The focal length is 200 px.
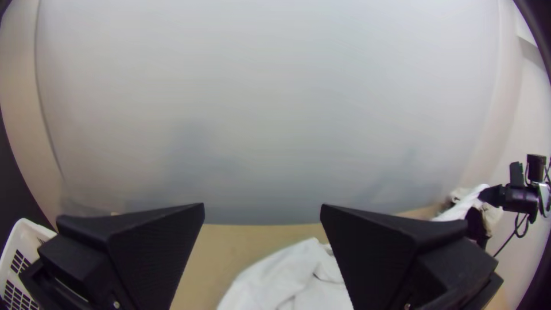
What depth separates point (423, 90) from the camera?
407 mm

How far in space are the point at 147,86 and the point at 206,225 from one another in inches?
12.91

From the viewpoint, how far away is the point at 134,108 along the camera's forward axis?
37.8 cm

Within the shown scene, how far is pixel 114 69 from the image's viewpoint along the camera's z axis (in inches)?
12.57

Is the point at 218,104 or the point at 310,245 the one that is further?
the point at 218,104

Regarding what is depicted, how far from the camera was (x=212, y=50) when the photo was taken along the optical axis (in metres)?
0.338

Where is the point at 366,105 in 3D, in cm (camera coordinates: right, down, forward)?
(25.7, -13.1, 42.6)

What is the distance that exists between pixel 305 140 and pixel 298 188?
0.480ft

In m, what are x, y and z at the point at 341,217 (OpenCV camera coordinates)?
(0.037, 0.028, 0.085)

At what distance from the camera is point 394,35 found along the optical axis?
1.069 feet

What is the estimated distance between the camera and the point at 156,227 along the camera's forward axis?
0.061m

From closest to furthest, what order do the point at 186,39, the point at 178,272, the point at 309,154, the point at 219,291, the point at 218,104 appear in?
the point at 178,272 → the point at 219,291 → the point at 186,39 → the point at 218,104 → the point at 309,154

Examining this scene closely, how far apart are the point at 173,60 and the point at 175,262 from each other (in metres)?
0.387

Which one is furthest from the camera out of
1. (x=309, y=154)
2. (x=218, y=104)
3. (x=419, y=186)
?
(x=419, y=186)

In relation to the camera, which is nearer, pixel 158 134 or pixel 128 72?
pixel 128 72

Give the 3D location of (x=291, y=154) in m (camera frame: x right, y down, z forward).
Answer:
(0.073, -0.010, 0.483)

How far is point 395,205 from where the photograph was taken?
654mm

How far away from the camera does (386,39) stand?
334 millimetres

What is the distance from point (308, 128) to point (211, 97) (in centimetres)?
22.8

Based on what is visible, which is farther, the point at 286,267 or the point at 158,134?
the point at 158,134

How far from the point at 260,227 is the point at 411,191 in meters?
0.649

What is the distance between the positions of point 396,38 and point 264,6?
32.5 centimetres

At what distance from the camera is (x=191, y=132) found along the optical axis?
0.427 meters
